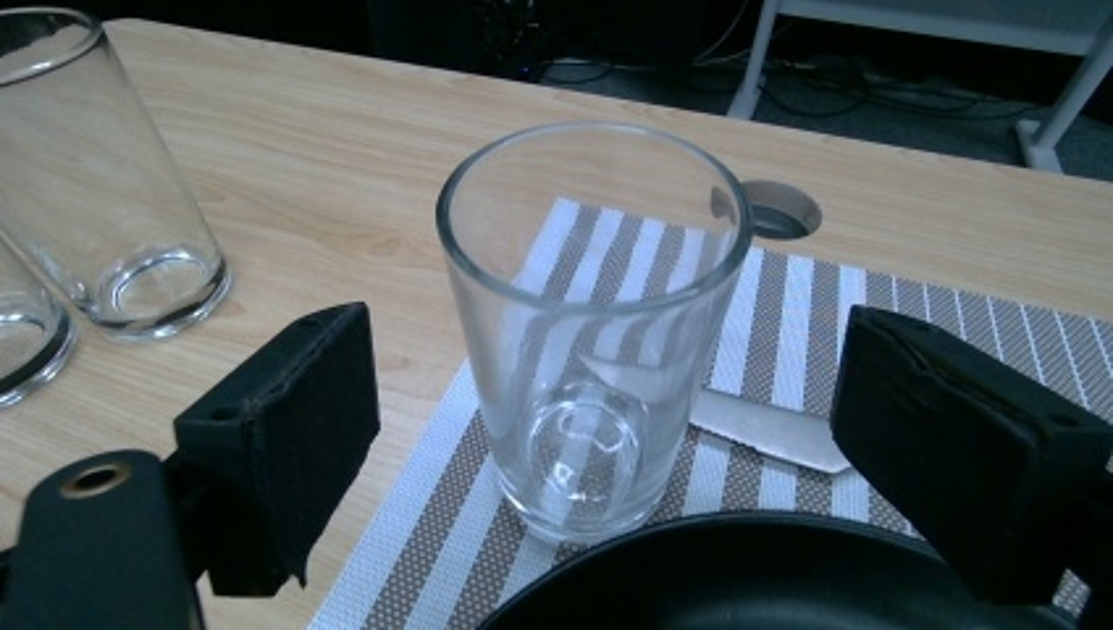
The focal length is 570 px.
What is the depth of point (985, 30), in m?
1.34
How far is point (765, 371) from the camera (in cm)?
22.1
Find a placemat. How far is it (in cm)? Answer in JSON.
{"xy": [447, 557], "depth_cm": 17.5}
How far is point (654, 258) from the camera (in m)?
0.15
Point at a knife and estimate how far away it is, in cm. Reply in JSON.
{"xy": [786, 434], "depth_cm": 19.6}
